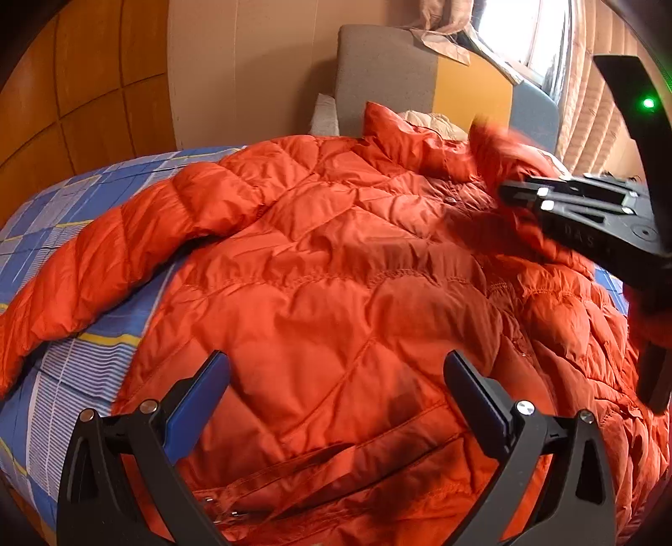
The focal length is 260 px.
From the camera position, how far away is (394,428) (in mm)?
110

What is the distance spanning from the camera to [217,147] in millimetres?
350

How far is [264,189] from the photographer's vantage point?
0.216 metres

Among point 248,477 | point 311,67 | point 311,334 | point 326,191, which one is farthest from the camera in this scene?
point 311,67

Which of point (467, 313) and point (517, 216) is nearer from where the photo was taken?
point (467, 313)

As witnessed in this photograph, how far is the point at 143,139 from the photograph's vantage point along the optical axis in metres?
0.884

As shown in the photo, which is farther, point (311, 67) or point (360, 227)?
point (311, 67)

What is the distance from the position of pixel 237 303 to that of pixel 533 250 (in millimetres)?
266

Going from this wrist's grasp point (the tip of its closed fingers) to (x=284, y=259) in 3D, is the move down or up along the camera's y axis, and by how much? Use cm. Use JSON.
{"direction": "up", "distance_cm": 4.9}

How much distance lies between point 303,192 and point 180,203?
11.0cm

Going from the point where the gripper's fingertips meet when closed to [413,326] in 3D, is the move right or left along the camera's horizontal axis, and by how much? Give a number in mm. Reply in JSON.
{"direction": "right", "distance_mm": 45}

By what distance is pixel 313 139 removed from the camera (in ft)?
1.028

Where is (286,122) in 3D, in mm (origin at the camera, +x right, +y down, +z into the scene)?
(-245, -825, 1145)

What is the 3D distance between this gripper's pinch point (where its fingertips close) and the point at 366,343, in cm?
1.9

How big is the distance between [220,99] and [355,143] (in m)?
1.220

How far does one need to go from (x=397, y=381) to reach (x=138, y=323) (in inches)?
6.92

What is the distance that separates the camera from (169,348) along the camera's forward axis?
11.5 cm

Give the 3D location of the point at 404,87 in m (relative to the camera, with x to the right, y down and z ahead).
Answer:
(0.262, -0.726, 0.742)

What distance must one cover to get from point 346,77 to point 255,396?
1.014 meters

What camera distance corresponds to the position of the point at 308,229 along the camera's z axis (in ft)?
0.644

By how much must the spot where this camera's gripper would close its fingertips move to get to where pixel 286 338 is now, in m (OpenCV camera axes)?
(-0.025, -0.004, 0.004)

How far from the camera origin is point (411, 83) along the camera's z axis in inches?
28.78

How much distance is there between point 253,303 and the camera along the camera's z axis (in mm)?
144

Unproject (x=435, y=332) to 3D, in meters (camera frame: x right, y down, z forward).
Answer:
(0.059, 0.029, 0.139)

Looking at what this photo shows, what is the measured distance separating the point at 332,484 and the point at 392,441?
0.035 m

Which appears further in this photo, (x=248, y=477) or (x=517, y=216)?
(x=517, y=216)

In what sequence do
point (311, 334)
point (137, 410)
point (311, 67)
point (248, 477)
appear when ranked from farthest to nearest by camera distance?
point (311, 67)
point (311, 334)
point (248, 477)
point (137, 410)
